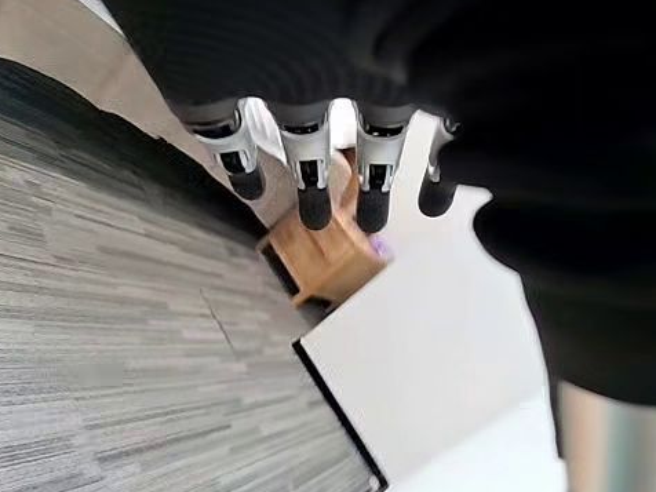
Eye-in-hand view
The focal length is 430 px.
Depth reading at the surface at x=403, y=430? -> 1310 mm
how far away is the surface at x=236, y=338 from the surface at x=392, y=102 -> 1150 mm
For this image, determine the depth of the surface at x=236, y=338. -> 1165 mm
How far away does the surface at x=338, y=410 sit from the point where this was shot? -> 1321 mm
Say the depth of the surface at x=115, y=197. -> 1168 mm
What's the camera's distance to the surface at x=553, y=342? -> 69 mm
